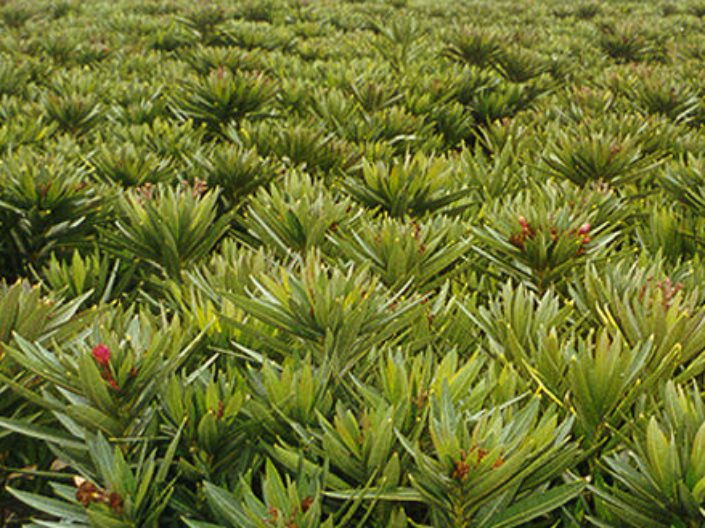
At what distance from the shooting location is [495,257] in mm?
2229

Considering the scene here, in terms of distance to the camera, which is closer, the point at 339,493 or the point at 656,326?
the point at 339,493

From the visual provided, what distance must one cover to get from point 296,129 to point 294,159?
19cm

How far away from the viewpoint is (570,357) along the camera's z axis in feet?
4.76

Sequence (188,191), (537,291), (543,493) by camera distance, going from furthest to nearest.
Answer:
(188,191) → (537,291) → (543,493)

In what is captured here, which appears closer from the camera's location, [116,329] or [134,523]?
[134,523]

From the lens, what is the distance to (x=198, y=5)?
11.3 metres

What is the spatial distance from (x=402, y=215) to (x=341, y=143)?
47.7 inches

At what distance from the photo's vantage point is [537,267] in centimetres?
217

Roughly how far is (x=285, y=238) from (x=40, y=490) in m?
0.89

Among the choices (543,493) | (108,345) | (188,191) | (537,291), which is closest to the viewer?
(543,493)

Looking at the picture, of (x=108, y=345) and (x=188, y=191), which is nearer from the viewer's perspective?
(x=108, y=345)

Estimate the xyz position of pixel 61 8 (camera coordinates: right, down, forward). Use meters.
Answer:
(-3.43, -3.08, 12.92)

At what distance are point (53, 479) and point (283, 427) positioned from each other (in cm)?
34

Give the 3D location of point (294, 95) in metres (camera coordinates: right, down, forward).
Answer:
(-0.29, -0.87, 5.37)

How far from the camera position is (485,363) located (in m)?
1.58

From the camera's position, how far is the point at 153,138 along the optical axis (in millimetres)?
4189

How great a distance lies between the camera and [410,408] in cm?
133

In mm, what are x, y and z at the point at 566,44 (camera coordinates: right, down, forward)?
(1877, -1942, 8906)

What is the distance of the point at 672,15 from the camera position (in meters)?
14.8

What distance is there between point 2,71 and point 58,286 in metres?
4.10

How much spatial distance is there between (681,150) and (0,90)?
376 cm

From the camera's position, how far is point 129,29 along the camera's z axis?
9.83 m
